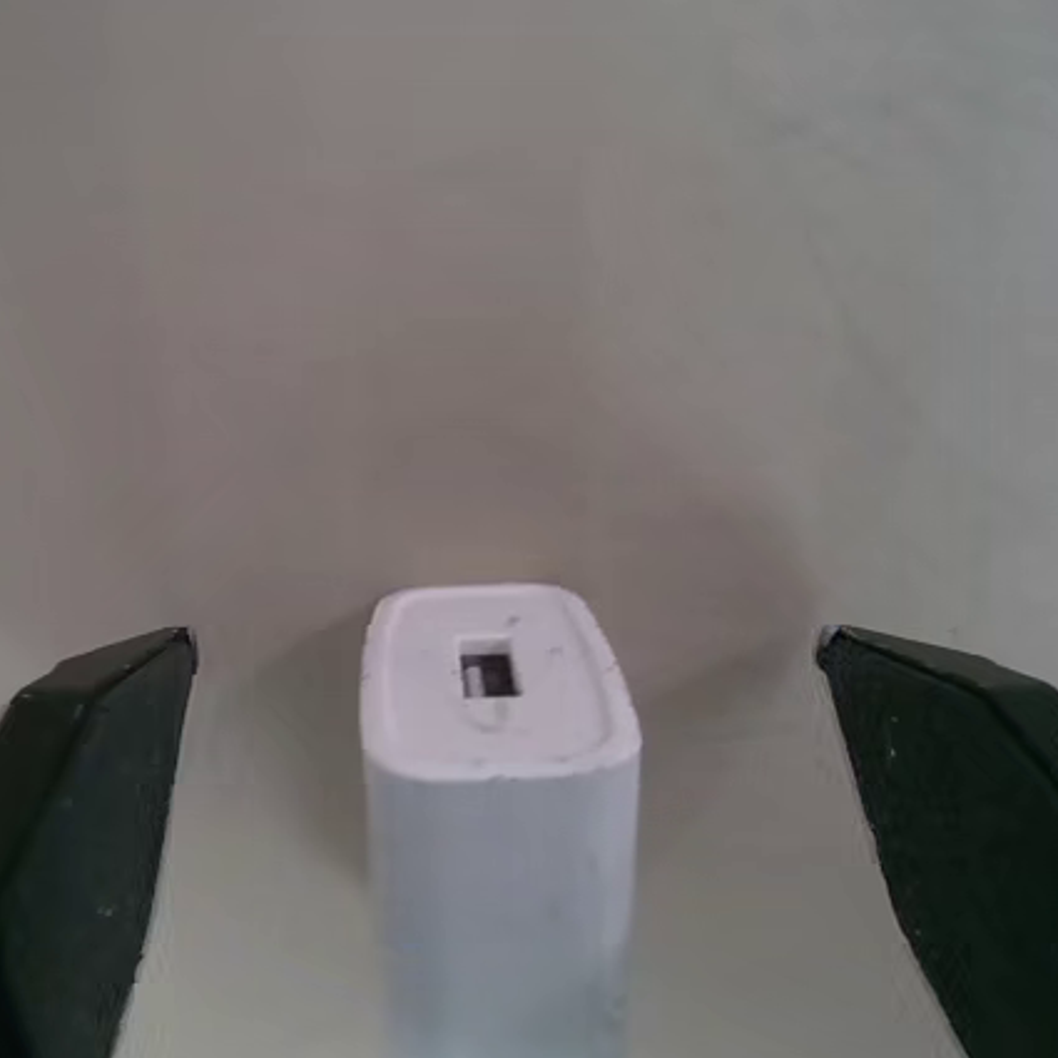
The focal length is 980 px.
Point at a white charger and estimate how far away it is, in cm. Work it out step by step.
Location: (499, 807)
Edges: (373, 890), (634, 871)
Size in the image = sqrt((634 - 373)**2 + (890 - 871)**2) = 262 px
Physical size ~ 2.3 cm
Depth = focal length * physical size / size in the image = 980 * 2.3 / 262 = 8.6 cm
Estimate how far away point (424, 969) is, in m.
0.085
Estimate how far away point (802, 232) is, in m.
0.090
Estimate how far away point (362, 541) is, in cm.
10.3
